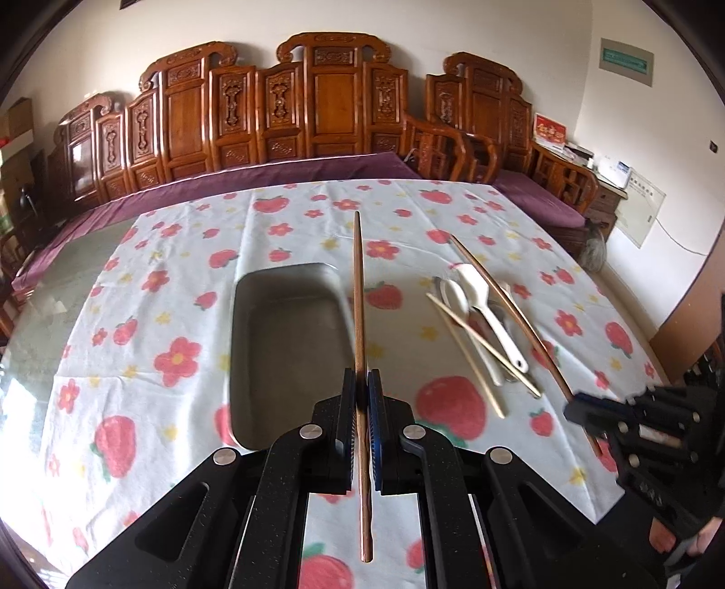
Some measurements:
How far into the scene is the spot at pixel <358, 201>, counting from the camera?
around 22 inches

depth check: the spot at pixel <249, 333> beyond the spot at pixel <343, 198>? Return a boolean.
false

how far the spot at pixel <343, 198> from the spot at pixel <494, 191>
around 18 inches

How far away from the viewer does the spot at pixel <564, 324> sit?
around 14 inches

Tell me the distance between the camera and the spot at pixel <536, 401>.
around 11 inches

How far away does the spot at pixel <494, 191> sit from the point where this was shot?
around 28 inches

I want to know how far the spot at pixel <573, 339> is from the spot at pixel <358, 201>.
around 19 inches

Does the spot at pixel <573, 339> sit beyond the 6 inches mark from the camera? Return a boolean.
true

